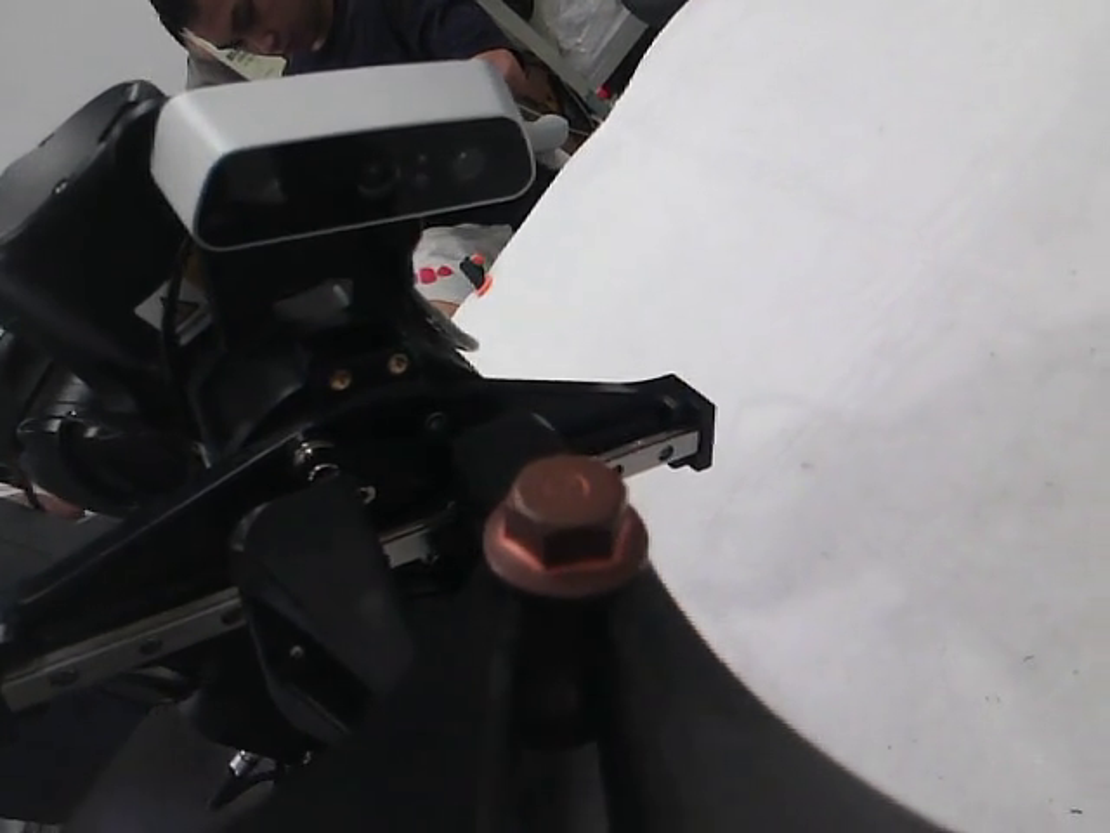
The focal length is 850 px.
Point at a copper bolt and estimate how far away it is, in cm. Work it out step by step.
Location: (564, 537)
Opposite edges: (486, 526), (644, 526)
Apparent size = 644 − 486 = 158 px
Physical size ≈ 2.0 cm
Depth = focal length × physical size / apparent size = 850 × 2.0 / 158 = 10.8 cm
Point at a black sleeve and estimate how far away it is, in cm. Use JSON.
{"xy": [444, 30], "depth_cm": 133.1}
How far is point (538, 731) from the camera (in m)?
0.103
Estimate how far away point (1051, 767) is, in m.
0.237
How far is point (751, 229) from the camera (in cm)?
46.7
